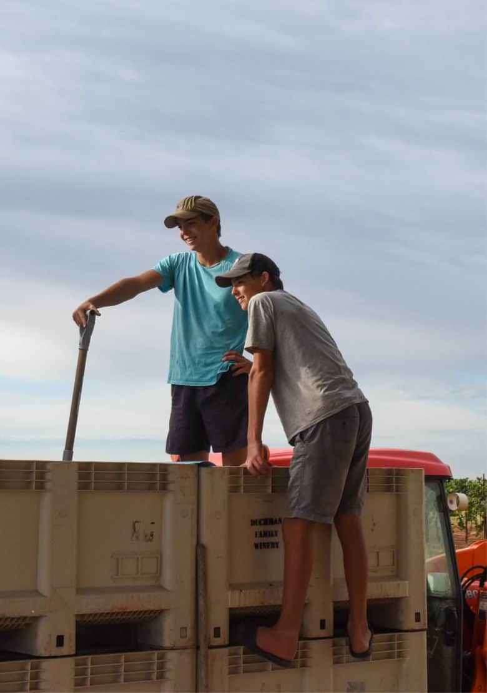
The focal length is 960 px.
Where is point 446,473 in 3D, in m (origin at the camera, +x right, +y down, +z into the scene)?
(1.29, 0.81, 6.09)

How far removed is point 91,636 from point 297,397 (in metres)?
1.41

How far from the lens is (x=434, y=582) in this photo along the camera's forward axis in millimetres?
6066

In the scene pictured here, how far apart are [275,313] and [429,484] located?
217 centimetres

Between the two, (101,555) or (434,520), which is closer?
(101,555)

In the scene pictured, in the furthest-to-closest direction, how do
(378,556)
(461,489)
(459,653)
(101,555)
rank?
(461,489)
(459,653)
(378,556)
(101,555)

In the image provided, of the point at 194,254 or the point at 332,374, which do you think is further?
the point at 194,254

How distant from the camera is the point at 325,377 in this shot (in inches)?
172

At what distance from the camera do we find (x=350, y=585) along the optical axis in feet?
14.5

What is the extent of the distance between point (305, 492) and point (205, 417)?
994 mm

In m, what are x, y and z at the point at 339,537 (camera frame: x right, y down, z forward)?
(0.45, 0.89, 4.44)

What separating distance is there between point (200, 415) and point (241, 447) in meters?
0.30

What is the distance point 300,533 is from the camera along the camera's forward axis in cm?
423

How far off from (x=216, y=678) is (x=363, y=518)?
1.09 m

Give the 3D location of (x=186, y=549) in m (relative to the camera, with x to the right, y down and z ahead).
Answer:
(-0.24, 0.87, 4.10)

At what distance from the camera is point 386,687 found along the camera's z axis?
4.63m

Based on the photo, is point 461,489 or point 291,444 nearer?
point 291,444

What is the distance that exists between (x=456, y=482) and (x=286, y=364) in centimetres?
3002

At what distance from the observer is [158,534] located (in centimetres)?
410

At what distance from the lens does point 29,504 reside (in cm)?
384

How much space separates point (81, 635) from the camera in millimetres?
4270

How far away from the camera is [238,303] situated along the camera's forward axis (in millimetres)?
5074

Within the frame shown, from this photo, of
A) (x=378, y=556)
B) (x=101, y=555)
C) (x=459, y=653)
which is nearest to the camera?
(x=101, y=555)
